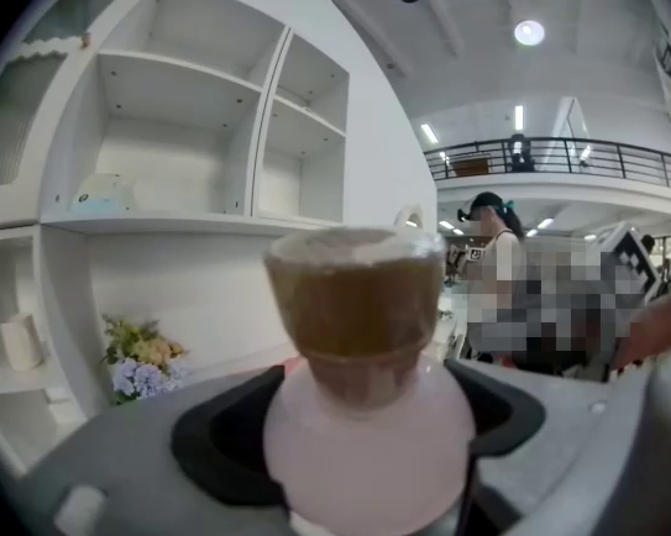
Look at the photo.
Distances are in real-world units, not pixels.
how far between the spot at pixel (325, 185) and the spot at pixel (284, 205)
0.2 meters

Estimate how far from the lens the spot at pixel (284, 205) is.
0.7 meters

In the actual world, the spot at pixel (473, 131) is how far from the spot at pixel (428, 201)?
2.8 meters

